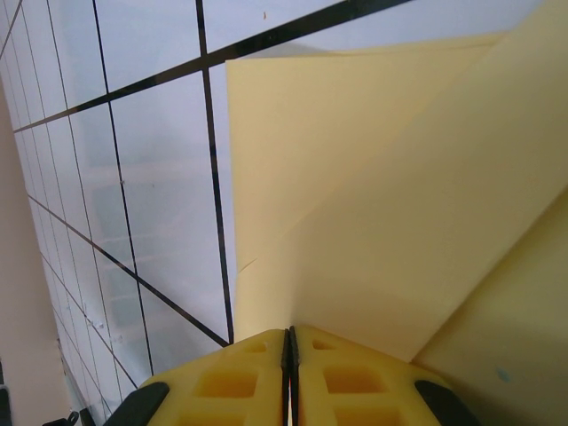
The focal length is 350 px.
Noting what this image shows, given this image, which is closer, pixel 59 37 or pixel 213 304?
pixel 213 304

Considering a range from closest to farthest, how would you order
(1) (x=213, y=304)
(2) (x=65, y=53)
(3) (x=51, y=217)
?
(1) (x=213, y=304) → (2) (x=65, y=53) → (3) (x=51, y=217)

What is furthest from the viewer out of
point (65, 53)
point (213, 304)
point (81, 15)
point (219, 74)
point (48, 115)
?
point (48, 115)

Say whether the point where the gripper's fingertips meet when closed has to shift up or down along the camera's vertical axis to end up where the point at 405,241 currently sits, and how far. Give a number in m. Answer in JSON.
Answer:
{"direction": "up", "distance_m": 0.030}

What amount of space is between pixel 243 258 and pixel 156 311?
0.102 meters

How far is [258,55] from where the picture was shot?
0.088 m

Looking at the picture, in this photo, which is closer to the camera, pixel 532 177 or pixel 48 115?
pixel 532 177

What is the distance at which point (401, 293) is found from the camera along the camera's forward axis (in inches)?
2.76

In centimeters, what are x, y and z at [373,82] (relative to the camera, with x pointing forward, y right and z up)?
(6.6, 1.7, 2.5)

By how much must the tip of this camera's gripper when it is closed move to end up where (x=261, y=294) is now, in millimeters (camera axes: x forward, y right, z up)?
(15, -9, 11)

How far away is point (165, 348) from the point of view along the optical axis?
0.188 m

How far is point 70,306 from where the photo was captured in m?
0.443

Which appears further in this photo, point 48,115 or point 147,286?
point 48,115

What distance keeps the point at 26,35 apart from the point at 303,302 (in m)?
0.375

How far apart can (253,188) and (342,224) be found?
0.032 m

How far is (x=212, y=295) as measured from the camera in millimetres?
134

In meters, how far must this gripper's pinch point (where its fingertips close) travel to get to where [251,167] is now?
0.050

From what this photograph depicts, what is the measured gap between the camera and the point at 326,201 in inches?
3.17

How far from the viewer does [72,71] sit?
222 mm

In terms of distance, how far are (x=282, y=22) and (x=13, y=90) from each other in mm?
531

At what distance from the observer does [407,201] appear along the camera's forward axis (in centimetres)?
6.5

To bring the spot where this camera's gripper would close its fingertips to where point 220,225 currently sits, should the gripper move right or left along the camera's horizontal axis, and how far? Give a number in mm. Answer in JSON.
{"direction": "left", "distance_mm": 23}

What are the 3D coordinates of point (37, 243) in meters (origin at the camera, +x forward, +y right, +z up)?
(0.614, -0.435, -0.047)

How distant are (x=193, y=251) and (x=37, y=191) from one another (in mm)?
447

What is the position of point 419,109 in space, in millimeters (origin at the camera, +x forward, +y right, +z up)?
(60, 23, 18)

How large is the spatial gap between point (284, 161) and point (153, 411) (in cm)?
6.0

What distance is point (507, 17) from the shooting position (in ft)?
0.158
